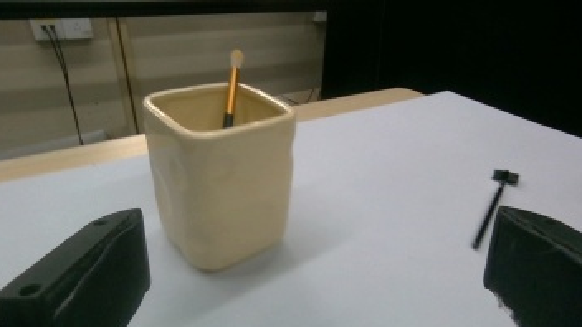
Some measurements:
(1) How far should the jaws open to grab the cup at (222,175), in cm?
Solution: 9.8 cm.
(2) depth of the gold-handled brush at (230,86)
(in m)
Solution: 0.267 m.
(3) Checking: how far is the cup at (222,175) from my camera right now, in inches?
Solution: 8.4 in.
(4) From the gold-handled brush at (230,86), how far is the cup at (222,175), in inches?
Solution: 3.5 in.
